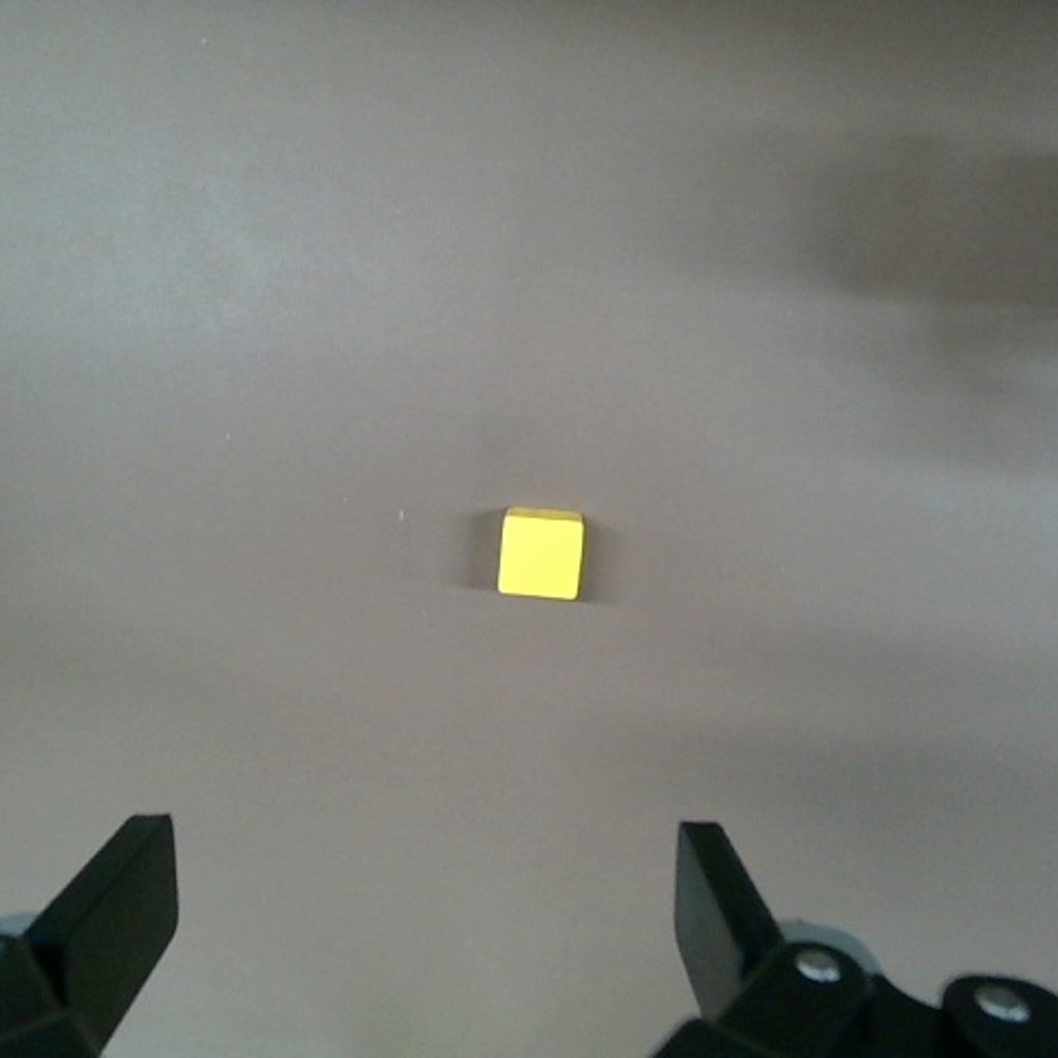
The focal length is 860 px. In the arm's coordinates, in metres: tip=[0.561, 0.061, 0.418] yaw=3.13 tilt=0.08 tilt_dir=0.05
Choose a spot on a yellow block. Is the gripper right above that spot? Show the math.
Yellow block: at (541, 545)
Going straight down, the gripper lands at: (517, 555)
Offset right in the picture ≈ 0.015 m
Offset up in the picture ≈ 0.006 m
Picture right, in the arm's axes = (cos(yaw), sin(yaw)) = (cos(3.13), sin(3.13)) = (-1.000, 0.012)
Picture up, in the arm's axes = (-sin(yaw), cos(yaw)) = (-0.012, -1.000)
Move = offset right × picture right + offset up × picture up = 0.015 × (-1.000, 0.012) + 0.006 × (-0.012, -1.000) = (-0.015, -0.006) m
Goal = tip + move = (0.561, 0.061) + (-0.015, -0.006) = (0.546, 0.055) m
Distance to move = √((-0.015)² + (-0.006)²) = 0.016 m
Lined up (within 0.02 m)? 0.016 < 0.02, so yes
